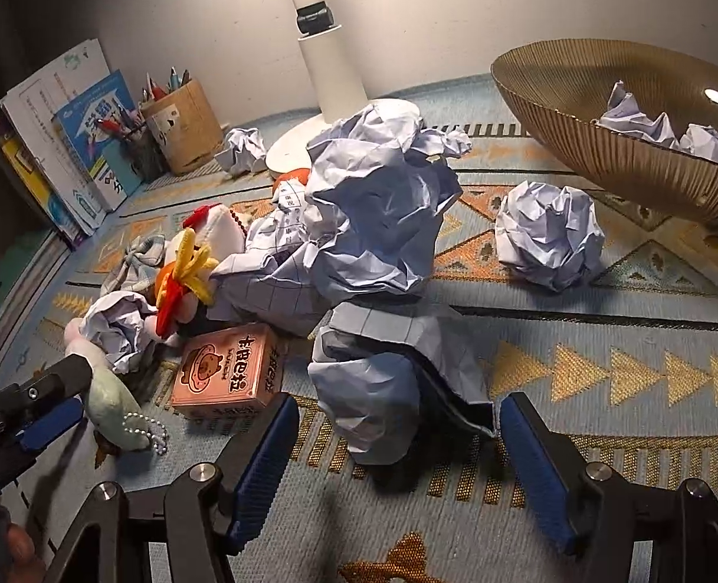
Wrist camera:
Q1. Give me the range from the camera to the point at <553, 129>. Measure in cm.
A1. Approximately 15.4cm.

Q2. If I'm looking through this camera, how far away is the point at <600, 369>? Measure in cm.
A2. Approximately 12.7cm.

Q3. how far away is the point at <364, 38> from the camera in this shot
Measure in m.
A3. Approximately 0.339m.

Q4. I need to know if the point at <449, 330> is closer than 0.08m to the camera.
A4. No.

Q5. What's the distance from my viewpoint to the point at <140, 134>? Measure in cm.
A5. Approximately 46.8cm.

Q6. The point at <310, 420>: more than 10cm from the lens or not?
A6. Yes.

